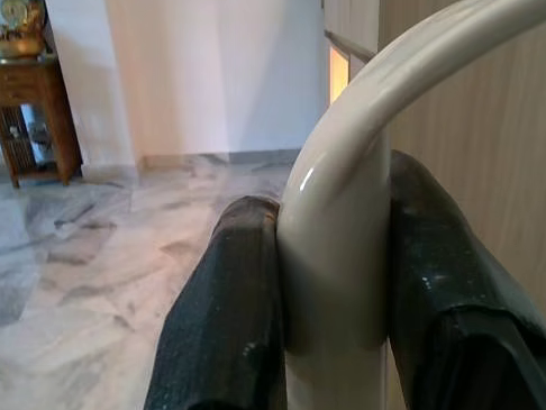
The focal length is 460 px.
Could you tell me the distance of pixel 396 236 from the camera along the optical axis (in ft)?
0.230

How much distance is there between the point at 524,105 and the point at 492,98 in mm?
44

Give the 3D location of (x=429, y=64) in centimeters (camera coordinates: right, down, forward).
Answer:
(2.1, -1.9, 6.1)

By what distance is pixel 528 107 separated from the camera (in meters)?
0.621

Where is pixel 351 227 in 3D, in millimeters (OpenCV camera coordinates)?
(12, 3, 68)

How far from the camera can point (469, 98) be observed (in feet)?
2.044

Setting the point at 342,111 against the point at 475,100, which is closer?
the point at 342,111

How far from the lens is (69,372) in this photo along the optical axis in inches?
46.29

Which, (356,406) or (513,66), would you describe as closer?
(356,406)

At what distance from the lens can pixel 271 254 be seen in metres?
0.068

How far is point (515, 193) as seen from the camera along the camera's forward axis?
672mm

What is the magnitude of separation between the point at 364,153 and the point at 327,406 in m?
0.051

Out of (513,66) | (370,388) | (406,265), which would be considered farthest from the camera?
(513,66)

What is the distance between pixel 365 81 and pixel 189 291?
0.040m

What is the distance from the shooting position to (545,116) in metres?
0.624

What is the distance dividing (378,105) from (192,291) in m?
0.036

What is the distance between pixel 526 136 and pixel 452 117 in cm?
10.9

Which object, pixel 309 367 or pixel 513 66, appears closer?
pixel 309 367

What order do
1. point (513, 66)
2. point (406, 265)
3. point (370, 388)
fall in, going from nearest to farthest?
point (406, 265) → point (370, 388) → point (513, 66)

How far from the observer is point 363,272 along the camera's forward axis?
0.072m

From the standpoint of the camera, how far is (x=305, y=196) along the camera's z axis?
6.9 cm

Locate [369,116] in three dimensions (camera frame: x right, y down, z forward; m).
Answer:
(0.014, -0.013, 0.065)
